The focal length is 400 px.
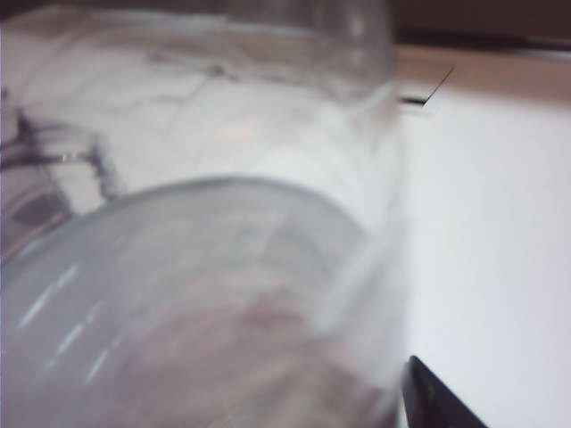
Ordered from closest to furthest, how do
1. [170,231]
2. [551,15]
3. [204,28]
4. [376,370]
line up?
[376,370] → [170,231] → [551,15] → [204,28]

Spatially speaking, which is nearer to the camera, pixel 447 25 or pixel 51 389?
pixel 51 389

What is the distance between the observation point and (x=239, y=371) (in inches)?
7.61

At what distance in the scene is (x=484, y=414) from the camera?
16.3 cm

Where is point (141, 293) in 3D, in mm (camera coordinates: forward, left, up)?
(233, 85, -46)

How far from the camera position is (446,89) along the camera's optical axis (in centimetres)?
38.1

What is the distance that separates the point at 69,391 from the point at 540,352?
21.7cm

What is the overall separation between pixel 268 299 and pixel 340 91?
25.7 centimetres

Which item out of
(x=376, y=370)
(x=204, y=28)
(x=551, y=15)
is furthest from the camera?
(x=204, y=28)

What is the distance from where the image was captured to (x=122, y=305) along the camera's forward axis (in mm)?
228

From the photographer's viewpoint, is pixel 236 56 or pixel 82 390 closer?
pixel 82 390

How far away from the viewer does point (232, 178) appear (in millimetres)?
309

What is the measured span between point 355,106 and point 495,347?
0.251 m

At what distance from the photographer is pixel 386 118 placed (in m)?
0.353

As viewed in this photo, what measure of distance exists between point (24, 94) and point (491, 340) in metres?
0.557

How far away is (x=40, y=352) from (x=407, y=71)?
15.48 inches

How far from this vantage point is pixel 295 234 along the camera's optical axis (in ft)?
0.845

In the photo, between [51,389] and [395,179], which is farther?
[395,179]

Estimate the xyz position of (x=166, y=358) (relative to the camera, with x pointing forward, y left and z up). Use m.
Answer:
(0.202, 0.062, -0.072)

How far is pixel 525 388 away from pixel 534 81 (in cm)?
30.9

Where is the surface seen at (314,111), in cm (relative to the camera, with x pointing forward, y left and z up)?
(37.5, -2.2, 9.3)

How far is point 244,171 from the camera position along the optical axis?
0.315 m

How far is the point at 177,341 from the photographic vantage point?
208 millimetres
